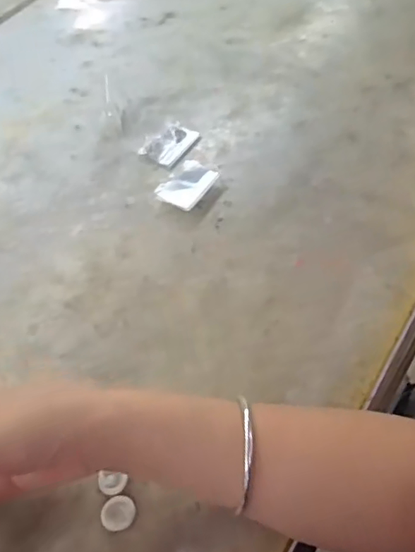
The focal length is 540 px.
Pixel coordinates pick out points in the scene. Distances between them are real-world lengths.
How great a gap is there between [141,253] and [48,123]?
8.05 inches

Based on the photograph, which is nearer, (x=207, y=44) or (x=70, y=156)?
(x=70, y=156)

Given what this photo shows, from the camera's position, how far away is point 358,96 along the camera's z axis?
0.539 meters

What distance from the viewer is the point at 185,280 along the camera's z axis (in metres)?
0.432

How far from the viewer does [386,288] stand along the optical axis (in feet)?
1.337

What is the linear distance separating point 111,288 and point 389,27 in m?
0.438

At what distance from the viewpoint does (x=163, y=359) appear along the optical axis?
0.395m

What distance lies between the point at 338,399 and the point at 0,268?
11.51 inches

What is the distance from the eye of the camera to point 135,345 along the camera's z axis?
40.5cm

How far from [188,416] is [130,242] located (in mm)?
202

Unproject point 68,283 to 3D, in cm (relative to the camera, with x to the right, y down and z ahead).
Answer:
(-11.2, 0.6, 44.3)

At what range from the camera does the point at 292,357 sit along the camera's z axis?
38.0 cm

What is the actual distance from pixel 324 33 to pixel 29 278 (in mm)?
425

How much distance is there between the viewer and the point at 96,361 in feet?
1.314

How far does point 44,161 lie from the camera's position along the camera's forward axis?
0.528 meters

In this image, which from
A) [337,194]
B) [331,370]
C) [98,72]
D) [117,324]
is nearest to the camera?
[331,370]

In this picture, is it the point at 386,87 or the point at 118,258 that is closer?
the point at 118,258

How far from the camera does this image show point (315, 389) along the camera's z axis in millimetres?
363

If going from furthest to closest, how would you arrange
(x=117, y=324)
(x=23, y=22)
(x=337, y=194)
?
1. (x=23, y=22)
2. (x=337, y=194)
3. (x=117, y=324)

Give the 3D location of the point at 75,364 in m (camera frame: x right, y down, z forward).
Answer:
(-0.095, 0.064, 0.399)

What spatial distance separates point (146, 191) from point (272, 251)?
0.132m

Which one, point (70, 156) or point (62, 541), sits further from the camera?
point (70, 156)

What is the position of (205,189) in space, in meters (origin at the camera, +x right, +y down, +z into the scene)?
(-0.001, -0.075, 0.471)
